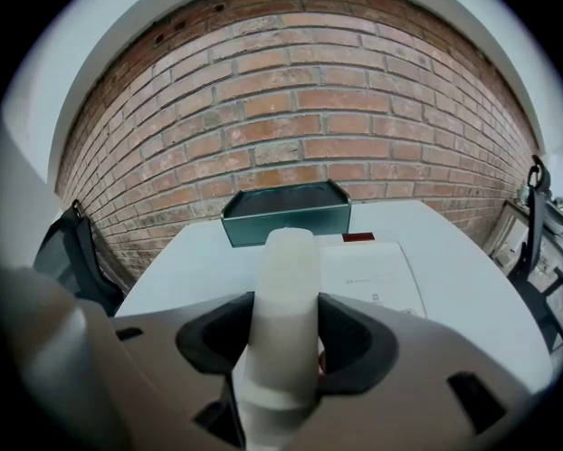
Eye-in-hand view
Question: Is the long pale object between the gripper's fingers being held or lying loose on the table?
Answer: It is being held between the gripper's fingers.

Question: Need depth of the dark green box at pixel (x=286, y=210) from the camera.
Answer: The depth is 23.9 centimetres.

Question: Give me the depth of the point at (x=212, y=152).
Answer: Its depth is about 31.6 centimetres.

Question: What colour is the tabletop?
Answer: The tabletop is white.

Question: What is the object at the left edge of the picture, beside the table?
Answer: A black chair

